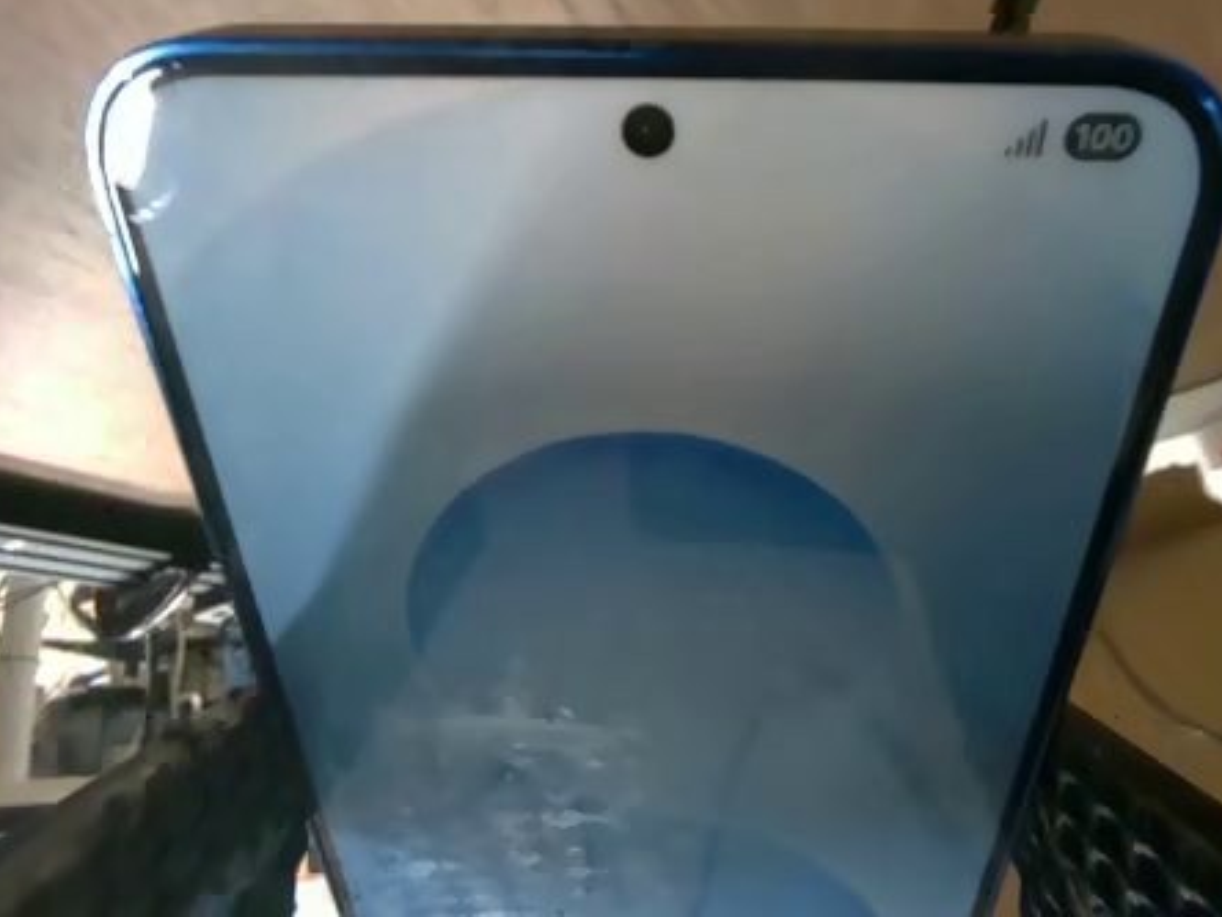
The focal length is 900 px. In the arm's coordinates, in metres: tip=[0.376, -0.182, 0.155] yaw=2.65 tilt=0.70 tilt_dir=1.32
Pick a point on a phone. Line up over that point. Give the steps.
Phone: at (664, 326)
Where the gripper would land: (668, 738)
Error right in the image ≈ 0.005 m
Error up in the image ≈ 0.044 m
Image right, in the arm's axes = (cos(yaw), sin(yaw)) = (cos(2.65), sin(2.65)) = (-0.882, 0.472)
Image up, in the arm's axes = (-sin(yaw), cos(yaw)) = (-0.472, -0.882)
Move = error right × image right + error up × image up = 0.005 × (-0.882, 0.472) + 0.044 × (-0.472, -0.882) = (-0.025, -0.036) m
Target = tip + move = (0.376, -0.182) + (-0.025, -0.036) = (0.351, -0.218) m
Distance to move = √((-0.025)² + (-0.036)²) = 0.044 m
Lined up before the move (within 0.02 m)? 0.044 ≥ 0.02, so no
